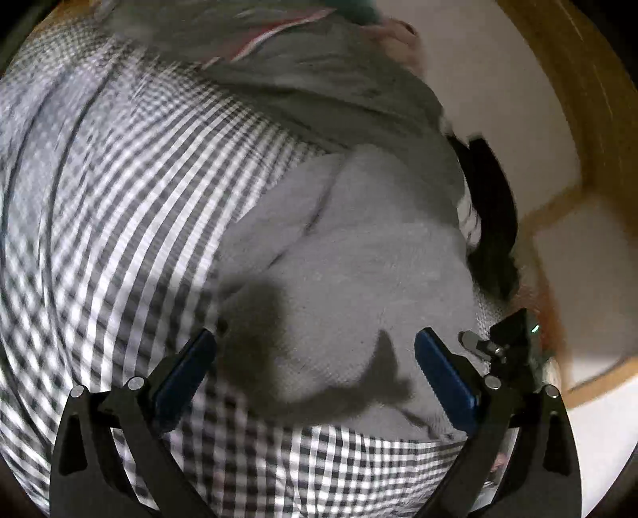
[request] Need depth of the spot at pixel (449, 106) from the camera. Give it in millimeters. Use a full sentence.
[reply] In camera coordinates, the spot at pixel (449, 106) has a depth of 833 mm.
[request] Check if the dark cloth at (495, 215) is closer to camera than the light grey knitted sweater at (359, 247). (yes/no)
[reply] No
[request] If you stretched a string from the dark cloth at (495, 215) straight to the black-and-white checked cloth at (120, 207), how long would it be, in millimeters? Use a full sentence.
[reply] The Euclidean distance from the dark cloth at (495, 215) to the black-and-white checked cloth at (120, 207) measures 720 mm.
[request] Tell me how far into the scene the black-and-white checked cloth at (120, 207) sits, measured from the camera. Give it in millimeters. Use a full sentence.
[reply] The black-and-white checked cloth at (120, 207) appears at a camera distance of 129 mm.
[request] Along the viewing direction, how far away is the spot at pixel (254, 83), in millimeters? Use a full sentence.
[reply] The spot at pixel (254, 83) appears at a camera distance of 247 mm.
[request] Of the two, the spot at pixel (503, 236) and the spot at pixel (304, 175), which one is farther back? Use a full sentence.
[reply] Given the spot at pixel (503, 236) and the spot at pixel (304, 175), the farther one from the lens is the spot at pixel (503, 236).
